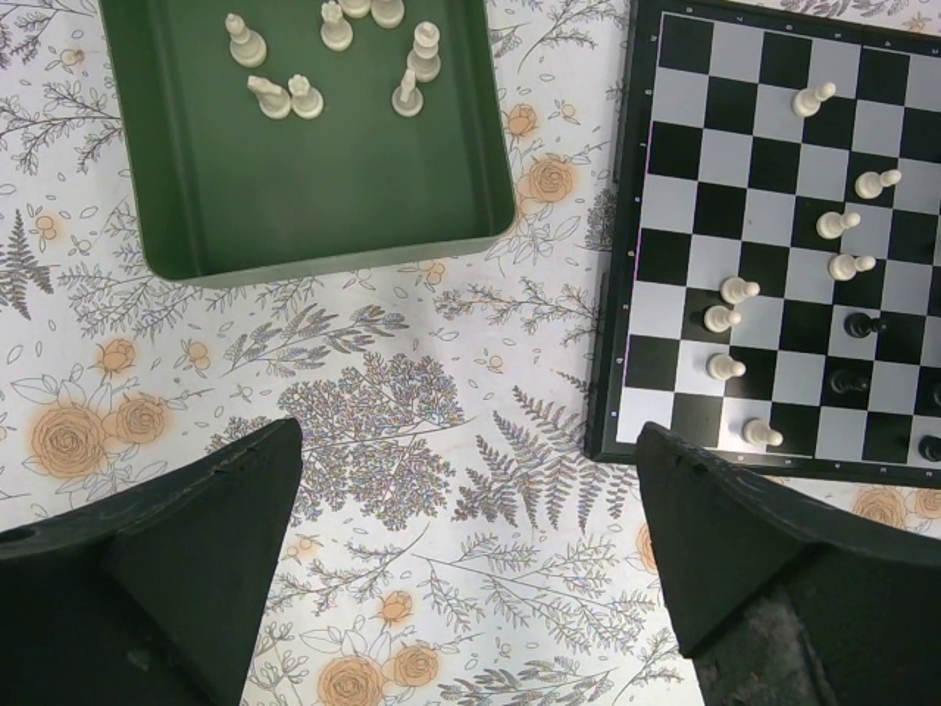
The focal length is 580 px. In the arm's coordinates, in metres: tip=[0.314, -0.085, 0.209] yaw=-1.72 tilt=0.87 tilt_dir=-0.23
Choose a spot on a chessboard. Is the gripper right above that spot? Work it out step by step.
Chessboard: at (730, 177)
Where the gripper would land: (434, 388)
Error right in the image ≈ 0.175 m
Error up in the image ≈ 0.130 m
Image right, in the arm's axes = (cos(yaw), sin(yaw)) = (cos(-1.72), sin(-1.72)) = (-0.149, -0.989)
Image up, in the arm's axes = (-sin(yaw), cos(yaw)) = (0.989, -0.149)
Move = error right × image right + error up × image up = 0.175 × (-0.149, -0.989) + 0.130 × (0.989, -0.149) = (0.102, -0.192) m
Goal = tip + move = (0.314, -0.085) + (0.102, -0.192) = (0.416, -0.277) m
Distance to move = √(0.102² + (-0.192)²) = 0.217 m
Lined up (within 0.02 m)? 0.217 ≥ 0.02, so no
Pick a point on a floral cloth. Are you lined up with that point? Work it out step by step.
Floral cloth: at (468, 565)
Where the gripper would land: (434, 388)
Error right in the image ≈ 0.022 m
Error up in the image ≈ -0.109 m
Image right, in the arm's axes = (cos(yaw), sin(yaw)) = (cos(-1.72), sin(-1.72)) = (-0.149, -0.989)
Image up, in the arm's axes = (-sin(yaw), cos(yaw)) = (0.989, -0.149)
Move = error right × image right + error up × image up = 0.022 × (-0.149, -0.989) + (-0.109) × (0.989, -0.149) = (-0.111, -0.006) m
Goal = tip + move = (0.314, -0.085) + (-0.111, -0.006) = (0.203, -0.091) m
Distance to move = √((-0.111)² + (-0.006)²) = 0.111 m
Lined up (within 0.02 m)? 0.111 ≥ 0.02, so no
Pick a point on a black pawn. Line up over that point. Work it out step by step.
Black pawn: at (860, 324)
Where the gripper would land: (434, 388)
Error right in the image ≈ 0.261 m
Error up in the image ≈ 0.043 m
Image right, in the arm's axes = (cos(yaw), sin(yaw)) = (cos(-1.72), sin(-1.72)) = (-0.149, -0.989)
Image up, in the arm's axes = (-sin(yaw), cos(yaw)) = (0.989, -0.149)
Move = error right × image right + error up × image up = 0.261 × (-0.149, -0.989) + 0.043 × (0.989, -0.149) = (0.004, -0.265) m
Goal = tip + move = (0.314, -0.085) + (0.004, -0.265) = (0.318, -0.350) m
Distance to move = √(0.004² + (-0.265)²) = 0.265 m
Already lined up (within 0.02 m)? 0.265 ≥ 0.02, so no
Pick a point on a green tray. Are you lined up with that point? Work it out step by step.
Green tray: at (250, 197)
Where the gripper would land: (434, 388)
Error right in the image ≈ -0.108 m
Error up in the image ≈ 0.110 m
Image right, in the arm's axes = (cos(yaw), sin(yaw)) = (cos(-1.72), sin(-1.72)) = (-0.149, -0.989)
Image up, in the arm's axes = (-sin(yaw), cos(yaw)) = (0.989, -0.149)
Move = error right × image right + error up × image up = -0.108 × (-0.149, -0.989) + 0.110 × (0.989, -0.149) = (0.125, 0.090) m
Goal = tip + move = (0.314, -0.085) + (0.125, 0.090) = (0.439, 0.005) m
Distance to move = √(0.125² + 0.090²) = 0.154 m
Lined up (within 0.02 m)? 0.154 ≥ 0.02, so no
